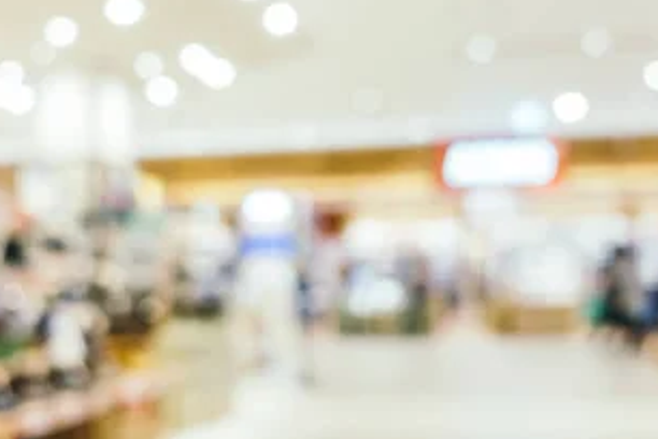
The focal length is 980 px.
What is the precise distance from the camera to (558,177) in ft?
45.3

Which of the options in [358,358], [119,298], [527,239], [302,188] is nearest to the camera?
[119,298]

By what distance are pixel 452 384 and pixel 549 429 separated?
3.03 metres

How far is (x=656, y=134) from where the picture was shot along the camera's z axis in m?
15.6

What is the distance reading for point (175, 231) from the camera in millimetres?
9806

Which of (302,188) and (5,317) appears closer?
(5,317)

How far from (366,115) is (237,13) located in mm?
6050

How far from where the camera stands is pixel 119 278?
759 cm

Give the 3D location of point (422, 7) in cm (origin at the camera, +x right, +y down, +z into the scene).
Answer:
(72, -163, 761)

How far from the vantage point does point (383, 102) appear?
1242cm

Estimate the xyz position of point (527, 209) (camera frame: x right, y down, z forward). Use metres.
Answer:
(4.34, -0.21, 21.42)

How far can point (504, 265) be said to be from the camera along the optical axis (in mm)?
21190

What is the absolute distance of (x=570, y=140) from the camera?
16.1 m

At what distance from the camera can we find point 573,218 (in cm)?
2170

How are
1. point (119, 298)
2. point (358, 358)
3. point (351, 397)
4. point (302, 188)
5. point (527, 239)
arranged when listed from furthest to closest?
point (527, 239) > point (302, 188) > point (358, 358) > point (351, 397) > point (119, 298)

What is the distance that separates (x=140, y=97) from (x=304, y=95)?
1919mm

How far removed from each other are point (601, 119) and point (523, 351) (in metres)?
3.68

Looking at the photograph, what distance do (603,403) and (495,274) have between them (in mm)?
11737

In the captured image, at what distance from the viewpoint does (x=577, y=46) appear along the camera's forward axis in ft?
29.7

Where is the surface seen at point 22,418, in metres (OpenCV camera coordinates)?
(-1.47, 0.95, 4.72)

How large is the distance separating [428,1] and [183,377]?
3.57 m

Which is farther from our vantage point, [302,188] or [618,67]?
[302,188]
